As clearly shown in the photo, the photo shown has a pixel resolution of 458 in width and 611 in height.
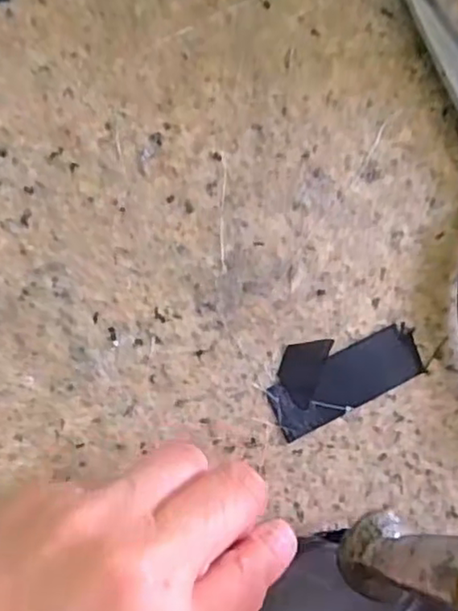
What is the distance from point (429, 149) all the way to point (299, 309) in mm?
75

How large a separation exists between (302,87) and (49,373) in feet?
0.43

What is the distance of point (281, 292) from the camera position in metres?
0.22

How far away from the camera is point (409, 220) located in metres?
0.24

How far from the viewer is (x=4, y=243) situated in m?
0.20

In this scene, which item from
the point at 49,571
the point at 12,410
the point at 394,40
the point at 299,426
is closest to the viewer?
the point at 49,571

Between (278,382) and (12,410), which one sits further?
(278,382)

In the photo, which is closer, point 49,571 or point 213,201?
point 49,571

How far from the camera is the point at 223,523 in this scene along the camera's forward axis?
0.15m

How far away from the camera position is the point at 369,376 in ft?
0.74

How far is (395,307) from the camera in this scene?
233 millimetres

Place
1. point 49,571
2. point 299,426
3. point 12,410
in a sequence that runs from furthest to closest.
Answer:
1. point 299,426
2. point 12,410
3. point 49,571

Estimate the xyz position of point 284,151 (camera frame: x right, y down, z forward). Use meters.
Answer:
(0.018, -0.051, 0.229)

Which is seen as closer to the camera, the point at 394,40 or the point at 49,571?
the point at 49,571

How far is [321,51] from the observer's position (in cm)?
23.6

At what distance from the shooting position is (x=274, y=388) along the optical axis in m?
0.22

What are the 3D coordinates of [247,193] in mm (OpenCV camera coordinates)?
(6, -37, 224)

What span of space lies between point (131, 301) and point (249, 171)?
6.0cm

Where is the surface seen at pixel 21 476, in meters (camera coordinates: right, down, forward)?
(-0.067, 0.055, 0.195)

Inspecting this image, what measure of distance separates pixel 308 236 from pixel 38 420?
0.11m

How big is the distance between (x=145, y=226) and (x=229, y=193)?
0.03m

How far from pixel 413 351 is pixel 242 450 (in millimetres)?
71

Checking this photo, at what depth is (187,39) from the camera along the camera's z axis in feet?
0.74
